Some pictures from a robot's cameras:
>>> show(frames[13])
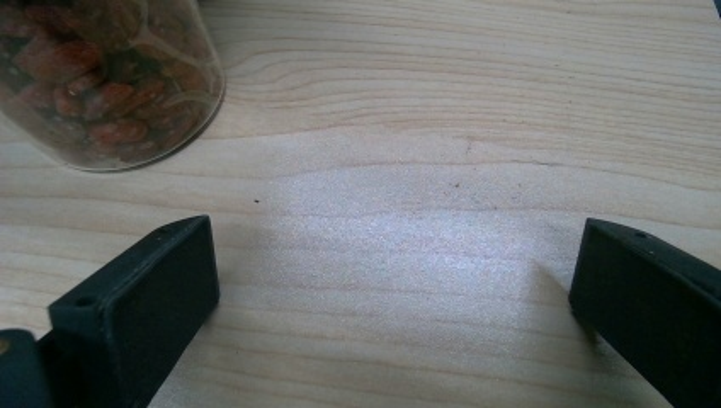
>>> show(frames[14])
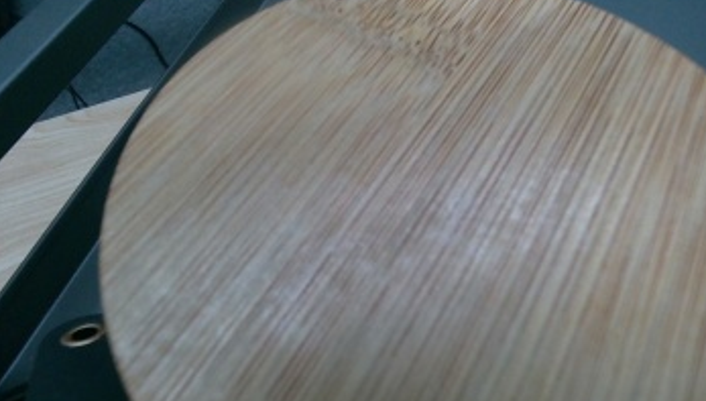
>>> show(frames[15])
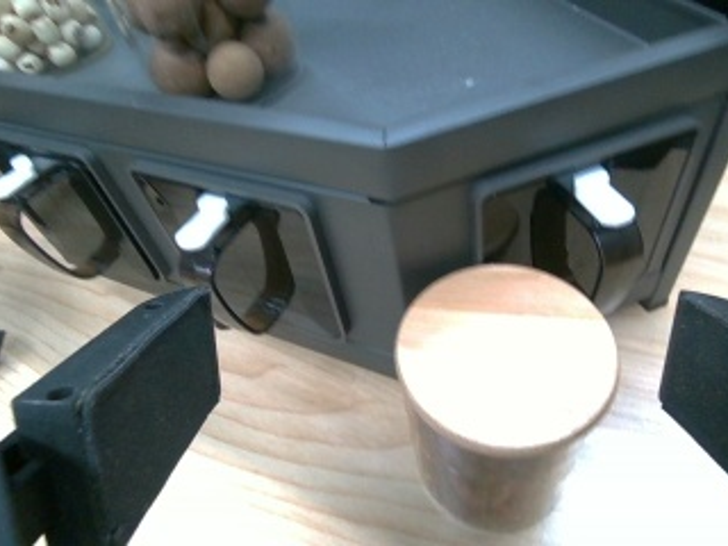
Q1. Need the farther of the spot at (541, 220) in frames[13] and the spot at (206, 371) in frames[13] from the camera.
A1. the spot at (541, 220) in frames[13]

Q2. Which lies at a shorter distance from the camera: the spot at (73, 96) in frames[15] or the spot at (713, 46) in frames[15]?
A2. the spot at (713, 46) in frames[15]

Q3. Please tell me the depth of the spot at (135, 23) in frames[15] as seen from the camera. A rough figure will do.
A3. 18 cm

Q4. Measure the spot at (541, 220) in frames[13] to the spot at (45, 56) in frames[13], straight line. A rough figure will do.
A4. 17 cm

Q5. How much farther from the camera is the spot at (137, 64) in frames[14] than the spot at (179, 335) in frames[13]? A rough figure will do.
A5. 125 cm

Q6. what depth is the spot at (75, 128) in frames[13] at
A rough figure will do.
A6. 13 cm

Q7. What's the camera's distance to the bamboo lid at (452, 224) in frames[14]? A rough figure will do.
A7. 6 cm

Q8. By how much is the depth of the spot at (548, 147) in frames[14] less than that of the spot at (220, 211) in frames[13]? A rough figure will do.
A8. 8 cm

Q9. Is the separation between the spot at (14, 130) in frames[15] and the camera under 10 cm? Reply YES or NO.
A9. NO

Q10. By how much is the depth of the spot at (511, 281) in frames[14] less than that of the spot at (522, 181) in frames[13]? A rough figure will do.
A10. 10 cm

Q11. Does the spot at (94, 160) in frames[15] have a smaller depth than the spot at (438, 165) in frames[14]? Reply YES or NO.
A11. NO

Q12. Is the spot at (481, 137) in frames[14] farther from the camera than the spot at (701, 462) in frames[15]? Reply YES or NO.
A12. NO

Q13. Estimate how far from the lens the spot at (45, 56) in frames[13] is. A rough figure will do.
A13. 11 cm

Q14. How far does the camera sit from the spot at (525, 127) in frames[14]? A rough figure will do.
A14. 6 cm

